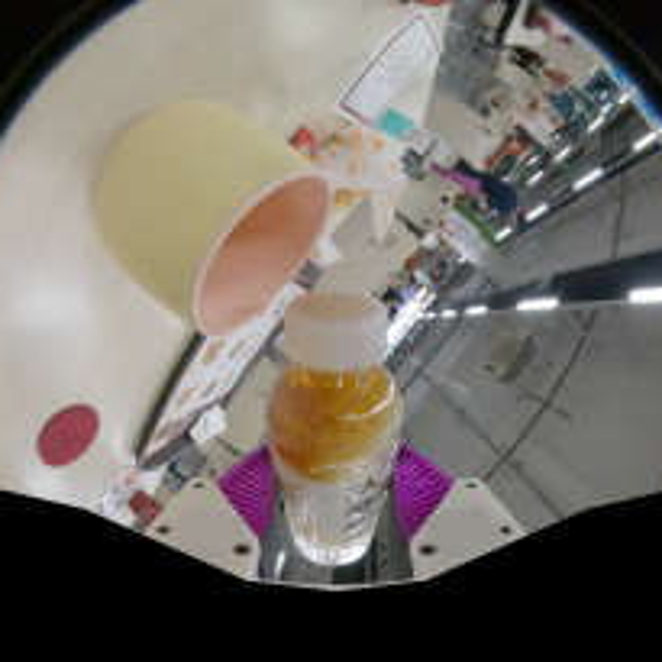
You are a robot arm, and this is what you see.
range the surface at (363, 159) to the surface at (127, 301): 0.230 meters
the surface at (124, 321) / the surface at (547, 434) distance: 4.259 meters
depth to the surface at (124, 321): 0.171 meters
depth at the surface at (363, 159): 0.224 meters
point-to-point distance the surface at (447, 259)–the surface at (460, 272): 0.523 meters
